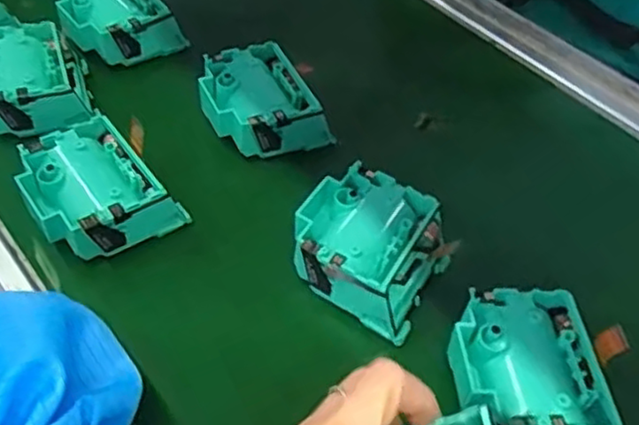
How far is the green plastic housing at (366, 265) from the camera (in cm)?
38.8
